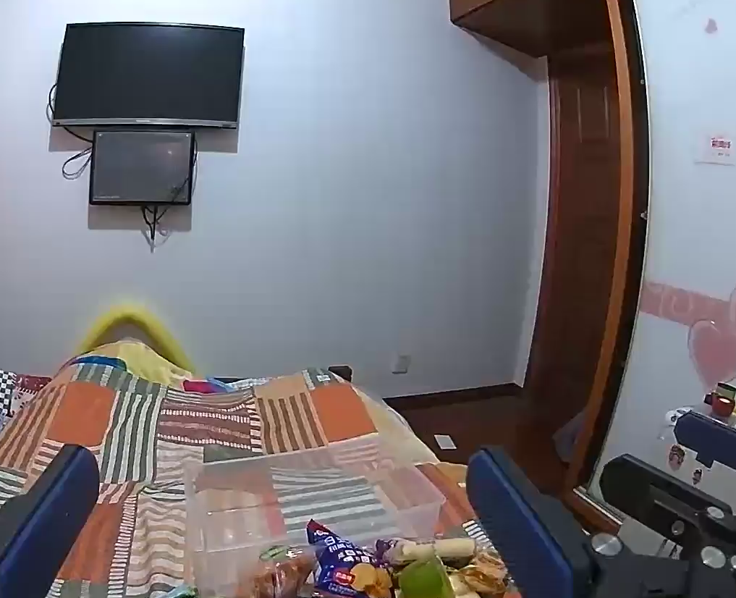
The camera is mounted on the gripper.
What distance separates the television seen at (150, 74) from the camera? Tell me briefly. The depth is 1.4 meters.
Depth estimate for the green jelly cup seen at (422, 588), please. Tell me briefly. Its depth is about 0.3 meters.
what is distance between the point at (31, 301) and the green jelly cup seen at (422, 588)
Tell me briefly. About 1.7 meters apart.
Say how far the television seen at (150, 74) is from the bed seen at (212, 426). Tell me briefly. Around 1.4 meters, point to point.
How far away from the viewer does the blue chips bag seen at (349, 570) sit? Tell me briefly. 0.3 meters from the camera.
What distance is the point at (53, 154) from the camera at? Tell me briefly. It's about 1.3 meters away.
